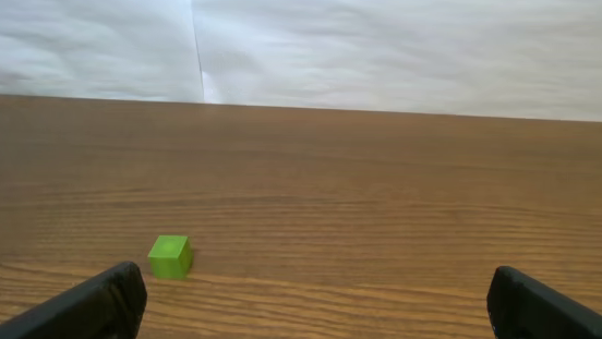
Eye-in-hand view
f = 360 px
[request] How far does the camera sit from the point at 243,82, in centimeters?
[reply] 63.6 centimeters.
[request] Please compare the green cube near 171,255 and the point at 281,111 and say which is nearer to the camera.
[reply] The green cube near 171,255.
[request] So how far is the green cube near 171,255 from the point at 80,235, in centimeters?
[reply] 13.1 centimeters.
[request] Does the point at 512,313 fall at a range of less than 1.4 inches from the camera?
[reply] No.
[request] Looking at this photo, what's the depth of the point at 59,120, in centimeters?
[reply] 59.5 centimeters.
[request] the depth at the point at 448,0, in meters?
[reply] 0.531 meters.
